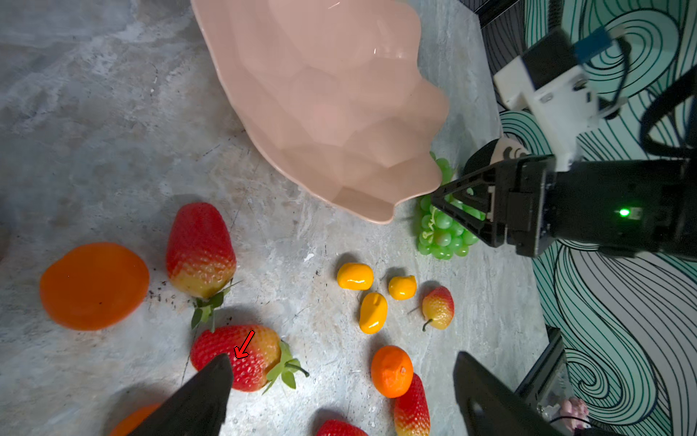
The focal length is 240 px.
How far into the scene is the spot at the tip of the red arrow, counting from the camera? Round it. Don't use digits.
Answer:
sixteen centimetres
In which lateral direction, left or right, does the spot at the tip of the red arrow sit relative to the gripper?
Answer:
left
